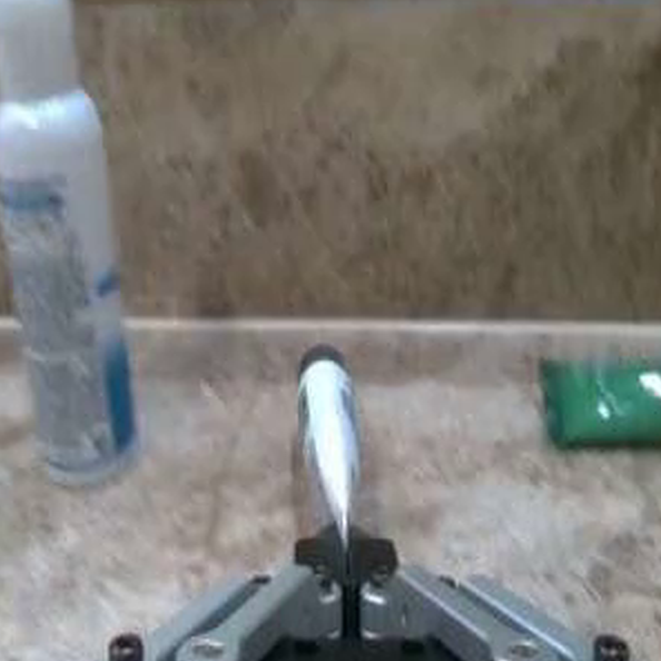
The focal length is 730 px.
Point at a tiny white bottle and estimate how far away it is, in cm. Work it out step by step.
Position in the image: (63, 228)
Opposite edges: (4, 235), (112, 220)
Span in pixels = √((112 − 4)² + (235 − 220)²) = 109 px
True span ≈ 3.7 cm
Distance from the camera = focal length × true span / span in pixels = 730 × 3.7 / 109 = 24.8 cm
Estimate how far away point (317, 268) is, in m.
0.373
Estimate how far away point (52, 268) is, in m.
0.254
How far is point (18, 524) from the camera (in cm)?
26.8
